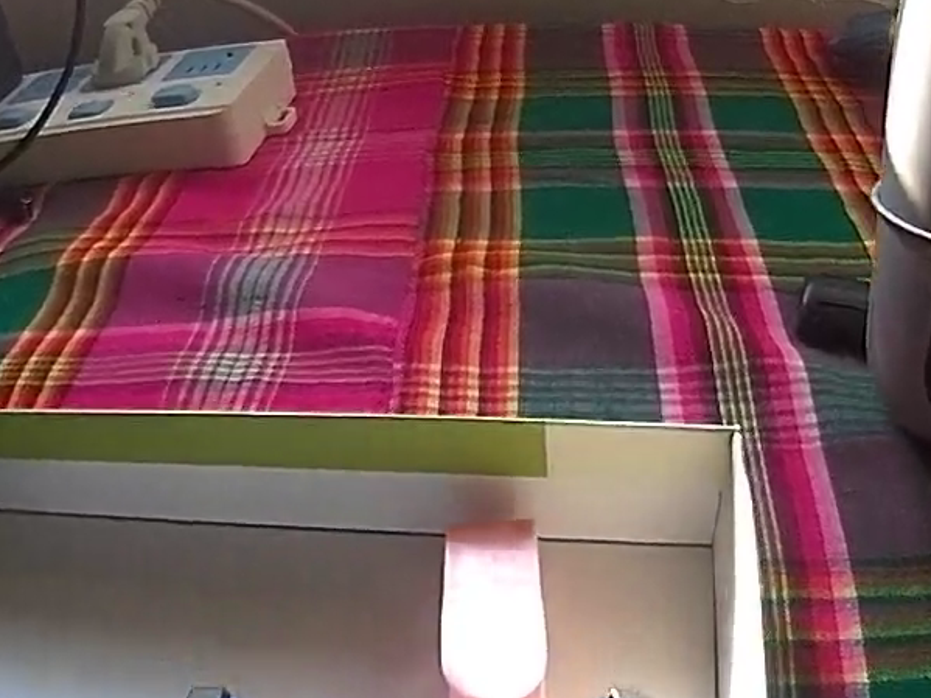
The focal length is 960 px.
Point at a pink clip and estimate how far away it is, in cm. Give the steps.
Pixel: (490, 563)
Edges: (442, 647), (546, 647)
Size in pixels = 546 - 442 = 104 px
Actual size ≈ 1.8 cm
Distance = focal length × actual size / size in pixels = 960 × 1.8 / 104 = 16.6 cm
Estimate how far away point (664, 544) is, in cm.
20.1
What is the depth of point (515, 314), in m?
0.268
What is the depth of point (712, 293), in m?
0.266
